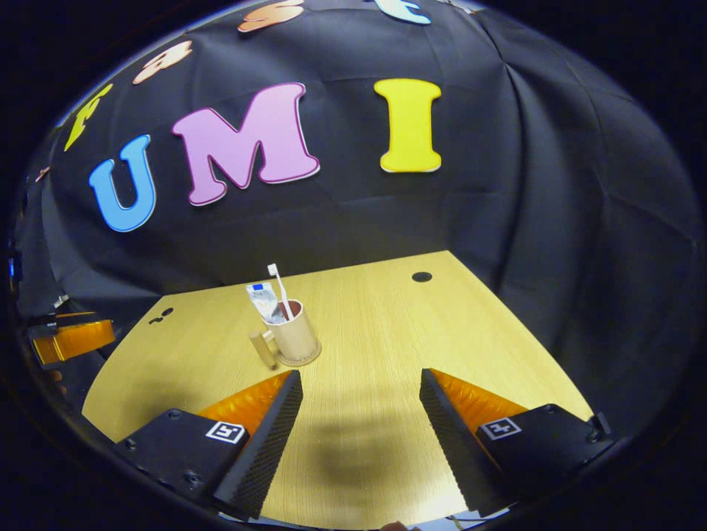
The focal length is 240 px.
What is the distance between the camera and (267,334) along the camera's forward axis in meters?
0.364

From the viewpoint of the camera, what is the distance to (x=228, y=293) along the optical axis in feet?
2.232

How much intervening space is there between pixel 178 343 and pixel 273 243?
0.421m

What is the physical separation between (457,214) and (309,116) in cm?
50.8

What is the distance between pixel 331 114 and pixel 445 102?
308 mm

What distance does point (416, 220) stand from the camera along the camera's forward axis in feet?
2.115

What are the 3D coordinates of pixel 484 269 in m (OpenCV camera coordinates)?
(0.422, 0.012, 0.681)

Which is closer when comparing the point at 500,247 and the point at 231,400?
the point at 231,400

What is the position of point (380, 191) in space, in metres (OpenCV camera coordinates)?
(0.070, -0.219, 0.588)

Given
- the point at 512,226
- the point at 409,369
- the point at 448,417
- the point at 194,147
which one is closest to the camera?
the point at 448,417

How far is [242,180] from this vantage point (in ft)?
1.691

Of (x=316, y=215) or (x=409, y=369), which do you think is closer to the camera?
(x=409, y=369)

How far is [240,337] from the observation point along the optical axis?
1.568 feet

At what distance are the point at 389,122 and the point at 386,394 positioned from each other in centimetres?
64.9

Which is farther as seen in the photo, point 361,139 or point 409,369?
point 361,139

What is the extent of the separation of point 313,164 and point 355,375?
20.80 inches

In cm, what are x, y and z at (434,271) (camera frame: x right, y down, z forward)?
(22.0, 1.6, 62.0)

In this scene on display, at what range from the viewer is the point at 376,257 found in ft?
2.312

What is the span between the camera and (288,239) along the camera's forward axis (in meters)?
0.644

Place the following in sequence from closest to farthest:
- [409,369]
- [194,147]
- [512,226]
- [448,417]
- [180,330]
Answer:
1. [448,417]
2. [409,369]
3. [194,147]
4. [180,330]
5. [512,226]

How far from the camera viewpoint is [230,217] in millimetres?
573

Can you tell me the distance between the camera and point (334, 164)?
537mm

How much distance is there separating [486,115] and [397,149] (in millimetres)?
319
